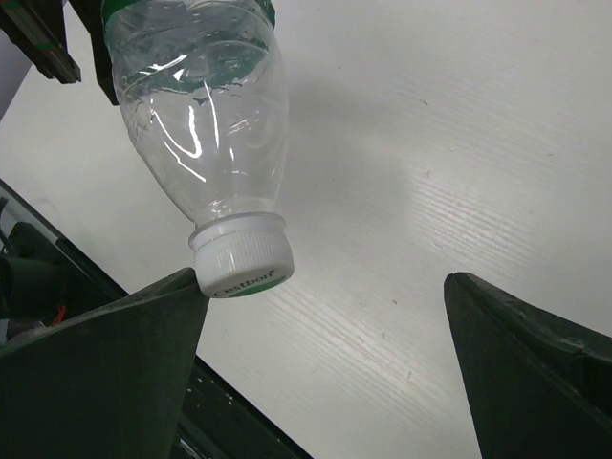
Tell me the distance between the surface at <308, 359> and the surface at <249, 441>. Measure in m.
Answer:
Around 0.090 meters
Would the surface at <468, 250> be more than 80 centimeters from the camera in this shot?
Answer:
No
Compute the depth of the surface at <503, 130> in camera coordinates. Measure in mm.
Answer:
Around 314 millimeters
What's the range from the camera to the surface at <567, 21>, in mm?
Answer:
Around 306 millimeters
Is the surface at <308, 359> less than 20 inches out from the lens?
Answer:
Yes
